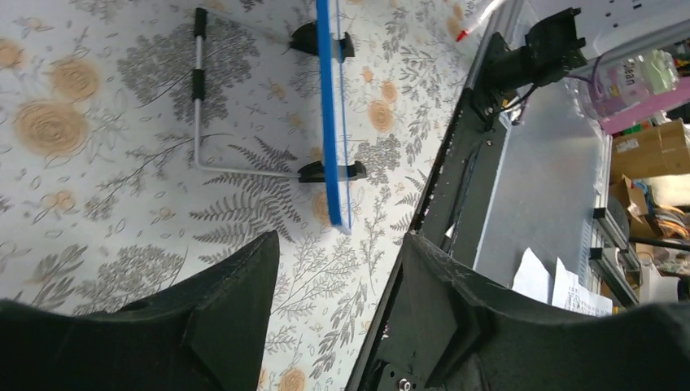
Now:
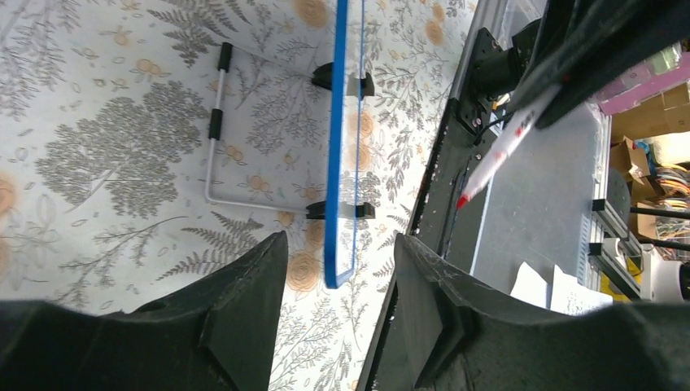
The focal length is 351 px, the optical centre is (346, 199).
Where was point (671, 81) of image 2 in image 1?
[668, 104]
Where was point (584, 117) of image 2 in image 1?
[587, 132]
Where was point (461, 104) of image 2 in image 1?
[475, 94]
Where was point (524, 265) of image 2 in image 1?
[528, 250]
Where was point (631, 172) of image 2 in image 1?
[629, 209]
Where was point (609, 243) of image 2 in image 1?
[609, 252]
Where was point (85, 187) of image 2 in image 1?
[153, 91]
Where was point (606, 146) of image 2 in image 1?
[607, 162]
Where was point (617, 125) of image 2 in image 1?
[617, 163]
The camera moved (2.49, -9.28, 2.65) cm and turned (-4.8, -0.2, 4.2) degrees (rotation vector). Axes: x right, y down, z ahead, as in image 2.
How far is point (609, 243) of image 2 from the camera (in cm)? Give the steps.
Match in image 1: (609, 252)
Lens distortion: small
Corrected for the turn = (609, 252) rotated by (4.8, 0.2, -4.2) degrees = (611, 203)
Parallax in y = 203 - 243 = -40 px
Pixels from centre = 203 - 199 = 4 px
Depth = (focal length × move down - pixels from centre × move ahead) / parallax = (351 × (-9.28) - 4 × 2.65) / (-40) = (-3257.28 - 10.6) / (-40) = -3267.88 / (-40) = 81.7 cm
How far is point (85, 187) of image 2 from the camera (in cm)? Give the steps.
Match in image 1: (153, 91)
Lens distortion: small
Corrected for the turn = (153, 91) rotated by (4.8, 0.2, -4.2) degrees = (140, 73)
Parallax in y = 73 - 187 = -114 px
Pixels from centre = 73 - 199 = -126 px
Depth = (focal length × move down - pixels from centre × move ahead) / parallax = (351 × (-9.28) - (-126) × 2.65) / (-114) = (-3257.28 - (-333.9)) / (-114) = -2923.38 / (-114) = 25.6 cm
